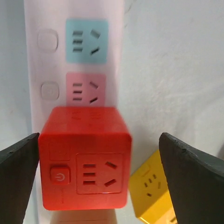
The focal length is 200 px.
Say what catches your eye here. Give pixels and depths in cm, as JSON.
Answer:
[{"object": "white power strip", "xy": [37, 70], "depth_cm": 16.5}, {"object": "yellow cube", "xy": [149, 191], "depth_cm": 19.6}, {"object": "red cube plug", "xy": [84, 158], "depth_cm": 11.8}]

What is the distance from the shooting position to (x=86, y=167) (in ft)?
0.391

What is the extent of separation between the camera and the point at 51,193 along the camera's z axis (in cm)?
12.0

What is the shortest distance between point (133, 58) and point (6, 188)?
15.6 cm

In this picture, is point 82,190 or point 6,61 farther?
point 6,61

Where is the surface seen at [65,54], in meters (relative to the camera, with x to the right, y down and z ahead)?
(-0.038, -0.047, 0.162)

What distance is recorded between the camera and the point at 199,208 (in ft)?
0.295

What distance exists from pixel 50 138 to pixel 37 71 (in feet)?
0.251

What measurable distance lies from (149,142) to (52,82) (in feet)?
0.412

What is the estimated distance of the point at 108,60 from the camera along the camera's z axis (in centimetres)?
16.7

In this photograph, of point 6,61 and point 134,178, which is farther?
point 134,178

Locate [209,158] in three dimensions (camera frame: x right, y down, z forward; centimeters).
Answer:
(4.6, 2.2, 9.7)

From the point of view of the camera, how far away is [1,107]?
203 mm

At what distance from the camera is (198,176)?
0.090 m

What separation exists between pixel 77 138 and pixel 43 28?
97mm

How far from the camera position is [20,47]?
0.187 meters

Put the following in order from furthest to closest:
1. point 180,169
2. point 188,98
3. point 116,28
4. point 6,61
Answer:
1. point 188,98
2. point 6,61
3. point 116,28
4. point 180,169

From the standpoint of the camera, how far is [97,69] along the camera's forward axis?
0.552 feet
